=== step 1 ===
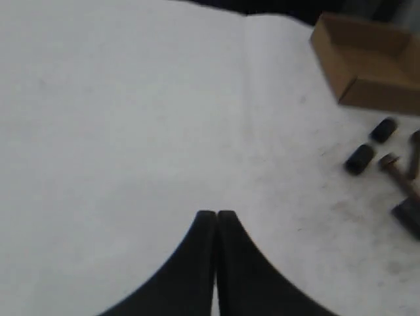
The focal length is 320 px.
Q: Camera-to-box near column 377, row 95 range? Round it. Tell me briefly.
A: About 15 in.
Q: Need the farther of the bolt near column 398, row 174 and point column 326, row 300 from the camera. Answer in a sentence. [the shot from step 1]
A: The bolt near column 398, row 174 is the farther one.
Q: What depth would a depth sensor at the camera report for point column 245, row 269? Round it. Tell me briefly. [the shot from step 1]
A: 3 in or so.
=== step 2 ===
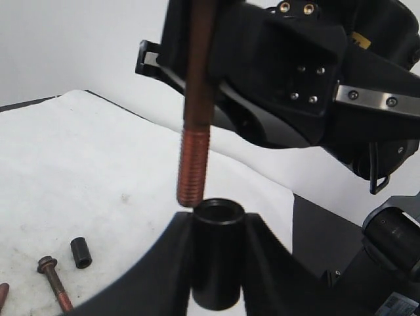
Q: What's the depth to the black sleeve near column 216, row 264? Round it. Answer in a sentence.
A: Its depth is about 4 in.
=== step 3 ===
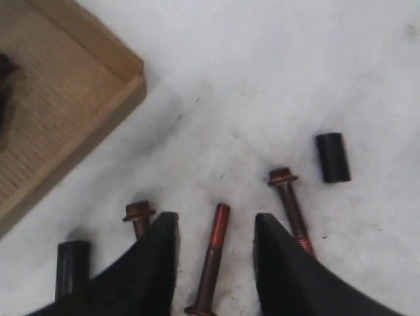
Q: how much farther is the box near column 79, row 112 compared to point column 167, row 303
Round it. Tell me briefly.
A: 4 in, approximately.
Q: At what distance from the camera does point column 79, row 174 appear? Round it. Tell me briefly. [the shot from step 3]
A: 8 in or so.
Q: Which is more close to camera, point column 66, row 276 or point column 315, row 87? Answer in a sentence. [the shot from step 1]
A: It's point column 66, row 276.
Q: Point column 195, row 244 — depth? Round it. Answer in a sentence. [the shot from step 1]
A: It's roughly 4 in from the lens.
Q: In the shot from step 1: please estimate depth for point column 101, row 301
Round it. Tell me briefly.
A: Roughly 7 in.
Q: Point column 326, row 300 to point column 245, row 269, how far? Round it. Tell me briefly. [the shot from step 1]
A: Best guess: 6 in.
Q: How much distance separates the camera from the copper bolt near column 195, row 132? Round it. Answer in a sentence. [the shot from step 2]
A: Its depth is about 4 in.
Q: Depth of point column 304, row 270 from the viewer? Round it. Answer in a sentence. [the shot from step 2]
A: It's about 3 in away.
